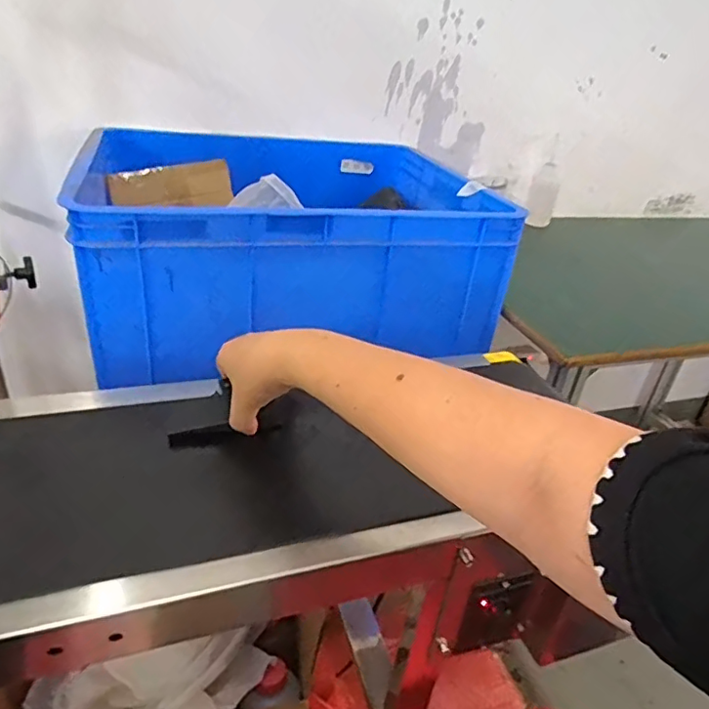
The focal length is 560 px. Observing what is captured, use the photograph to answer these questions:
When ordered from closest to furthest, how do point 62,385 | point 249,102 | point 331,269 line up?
point 331,269
point 249,102
point 62,385

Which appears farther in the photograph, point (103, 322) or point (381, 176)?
point (381, 176)

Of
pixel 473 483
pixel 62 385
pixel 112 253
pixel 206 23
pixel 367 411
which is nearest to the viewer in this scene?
pixel 473 483

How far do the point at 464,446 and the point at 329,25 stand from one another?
3.117 feet

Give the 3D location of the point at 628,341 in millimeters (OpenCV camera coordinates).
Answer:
(733, -35, 1486)

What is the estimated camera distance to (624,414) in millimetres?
1735

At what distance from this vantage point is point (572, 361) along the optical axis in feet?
2.455

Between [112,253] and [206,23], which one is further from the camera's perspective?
[206,23]

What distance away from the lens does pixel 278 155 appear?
1061mm

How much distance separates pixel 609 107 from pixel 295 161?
0.761m

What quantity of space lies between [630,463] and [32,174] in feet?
3.430

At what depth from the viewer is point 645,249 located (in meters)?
1.356

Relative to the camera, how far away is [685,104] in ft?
5.462

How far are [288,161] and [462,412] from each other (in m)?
0.876

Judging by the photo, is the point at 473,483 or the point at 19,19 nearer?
the point at 473,483

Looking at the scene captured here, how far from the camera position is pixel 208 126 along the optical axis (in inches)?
41.04

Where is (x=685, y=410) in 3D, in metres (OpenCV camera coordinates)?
(1.090, 0.185, 1.833)

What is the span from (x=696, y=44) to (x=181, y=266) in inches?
58.88

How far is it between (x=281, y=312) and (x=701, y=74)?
1.522 meters

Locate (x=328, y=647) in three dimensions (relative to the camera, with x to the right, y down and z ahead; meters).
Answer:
(-0.047, 0.531, 1.005)

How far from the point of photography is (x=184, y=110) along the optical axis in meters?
1.013

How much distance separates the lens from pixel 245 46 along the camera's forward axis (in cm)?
99.7

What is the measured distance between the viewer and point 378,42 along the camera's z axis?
3.385 ft
